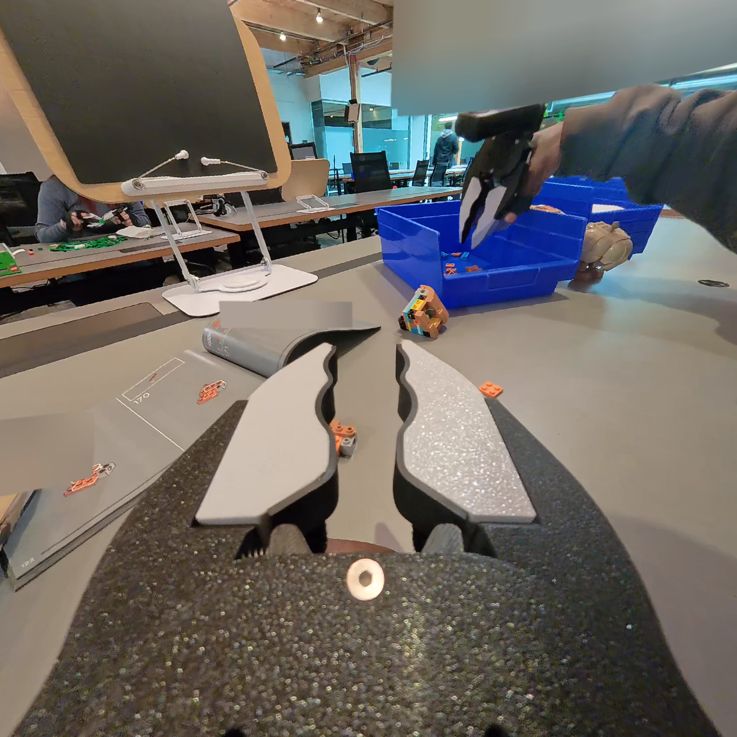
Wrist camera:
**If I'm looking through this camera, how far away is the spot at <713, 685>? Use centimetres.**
The estimated depth of the spot at <713, 685> from the camera is 12.2 centimetres.

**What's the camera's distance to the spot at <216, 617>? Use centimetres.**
The spot at <216, 617> lies at roughly 4.5 centimetres from the camera.

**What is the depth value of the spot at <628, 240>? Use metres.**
Relative to the camera, the spot at <628, 240> sits at a depth of 0.455 metres.

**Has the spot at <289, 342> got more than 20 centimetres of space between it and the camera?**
yes

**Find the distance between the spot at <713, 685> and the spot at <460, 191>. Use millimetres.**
The distance of the spot at <713, 685> from the spot at <460, 191> is about 3368 millimetres.

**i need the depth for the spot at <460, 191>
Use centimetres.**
The spot at <460, 191> has a depth from the camera of 288.9 centimetres.

